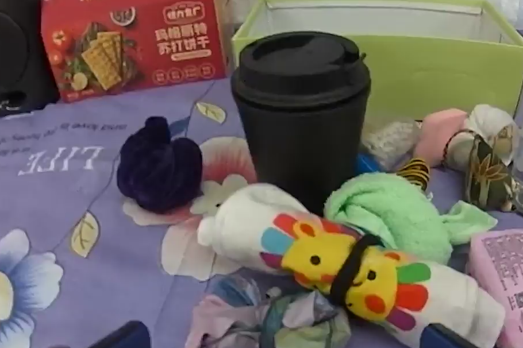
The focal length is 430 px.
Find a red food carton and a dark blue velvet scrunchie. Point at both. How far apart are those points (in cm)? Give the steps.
Red food carton: pixel (143, 23), depth ≈ 44.1 cm
Dark blue velvet scrunchie: pixel (160, 174), depth ≈ 29.3 cm
Difference in the image plane ≈ 21.3 cm
Depth difference = 44.1 − 29.3 = 14.8 cm
Straight-line distance = √(difference in the image plane² + depth difference²) = √(21.3² + 14.8²) = 25.9 cm
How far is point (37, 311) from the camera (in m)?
0.255
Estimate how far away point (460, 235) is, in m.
0.249
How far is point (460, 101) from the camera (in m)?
0.379
